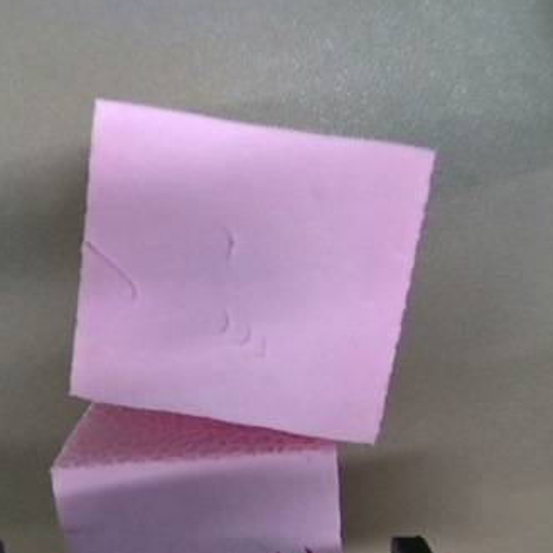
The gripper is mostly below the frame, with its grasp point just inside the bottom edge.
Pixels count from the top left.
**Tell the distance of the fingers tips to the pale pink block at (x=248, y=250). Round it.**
3 inches

